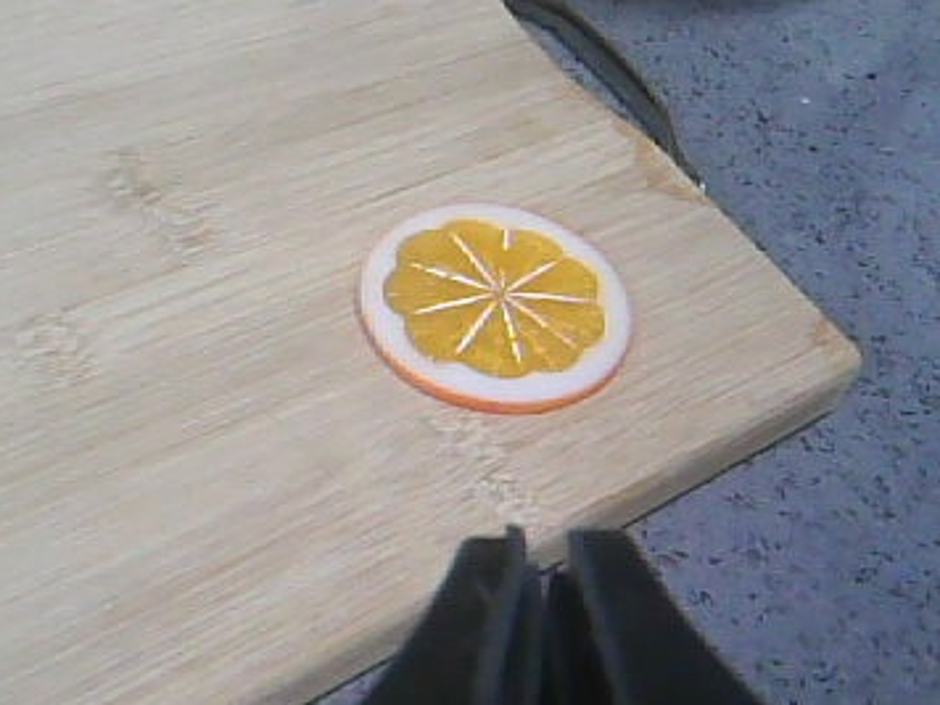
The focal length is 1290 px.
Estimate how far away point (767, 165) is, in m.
0.350
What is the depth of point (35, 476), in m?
0.235
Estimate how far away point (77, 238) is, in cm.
27.2
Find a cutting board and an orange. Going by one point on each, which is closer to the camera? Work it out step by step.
Cutting board: at (75, 489), depth ~ 23.4 cm
Orange: at (492, 304), depth ~ 27.4 cm
Depths: 23.4 < 27.4
Answer: cutting board
